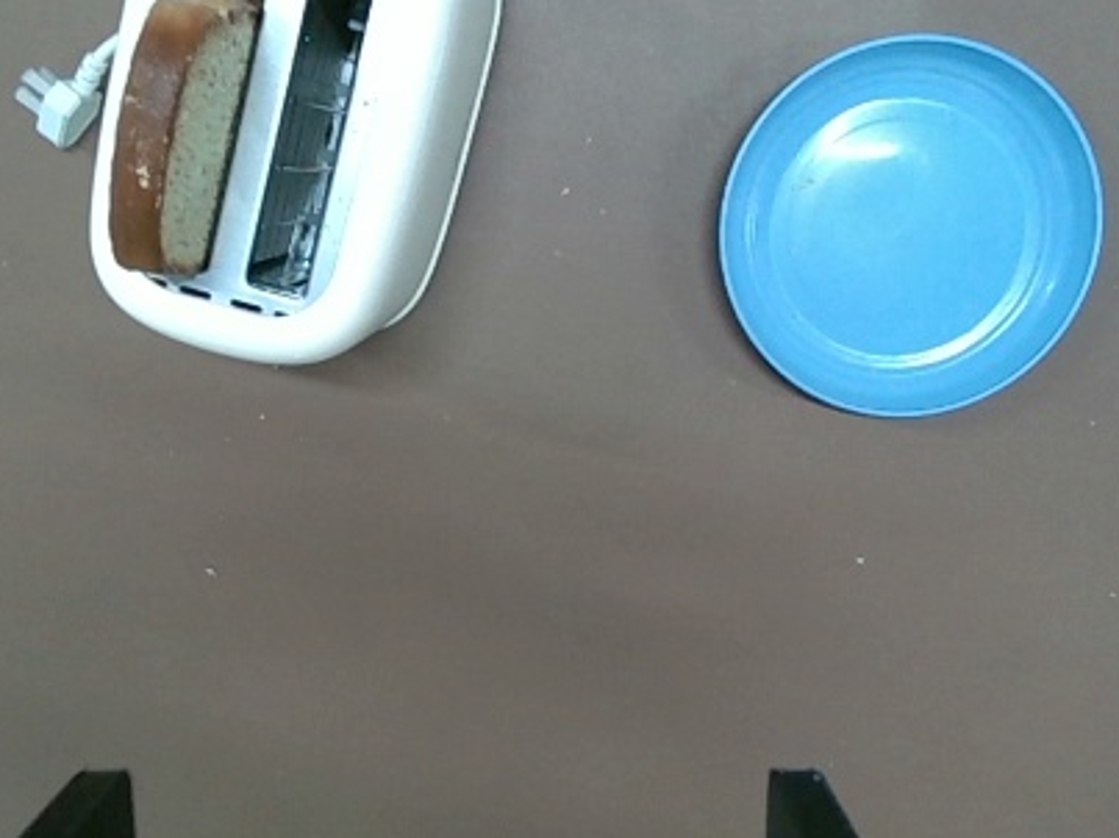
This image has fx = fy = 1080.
[INFO] the blue plate at <914, 223>_width (centimetres): 19.8
[INFO] nearer to lens (the blue plate at <914, 223> / the white toaster at <423, 40>): white toaster
